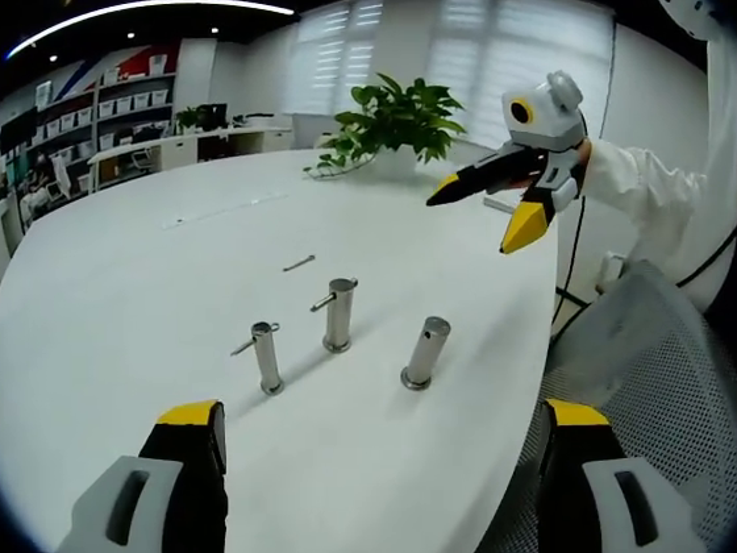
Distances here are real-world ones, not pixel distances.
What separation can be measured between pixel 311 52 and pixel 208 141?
5.912 feet

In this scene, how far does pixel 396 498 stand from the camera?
0.445 ft

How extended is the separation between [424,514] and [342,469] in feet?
0.206

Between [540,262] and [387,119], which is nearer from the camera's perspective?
[540,262]

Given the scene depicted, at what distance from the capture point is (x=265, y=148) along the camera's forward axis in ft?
8.775

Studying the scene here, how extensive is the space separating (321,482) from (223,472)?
0.099m

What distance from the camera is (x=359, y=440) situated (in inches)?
6.75

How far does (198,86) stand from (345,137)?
476.1cm

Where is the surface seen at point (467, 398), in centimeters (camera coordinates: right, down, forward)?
(8.6, 10.5, 21.3)

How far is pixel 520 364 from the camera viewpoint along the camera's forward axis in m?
0.252

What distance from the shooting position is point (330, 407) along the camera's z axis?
19.1cm

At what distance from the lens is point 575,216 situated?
5.674ft

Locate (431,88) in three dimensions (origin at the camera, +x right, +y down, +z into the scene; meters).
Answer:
(0.185, -0.572, 0.689)

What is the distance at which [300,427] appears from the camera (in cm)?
17.3

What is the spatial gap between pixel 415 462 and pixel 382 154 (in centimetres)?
81.0

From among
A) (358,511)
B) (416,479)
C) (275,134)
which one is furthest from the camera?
(275,134)

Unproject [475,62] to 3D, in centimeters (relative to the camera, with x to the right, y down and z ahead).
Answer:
(91.1, -187.1, 174.7)

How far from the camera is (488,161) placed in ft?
0.874

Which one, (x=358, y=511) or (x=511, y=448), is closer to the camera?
(x=358, y=511)

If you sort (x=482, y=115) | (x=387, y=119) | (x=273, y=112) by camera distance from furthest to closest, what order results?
(x=273, y=112) > (x=482, y=115) > (x=387, y=119)

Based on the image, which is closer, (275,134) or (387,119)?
(387,119)

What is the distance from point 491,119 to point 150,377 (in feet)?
8.301

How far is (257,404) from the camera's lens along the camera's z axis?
0.593 feet
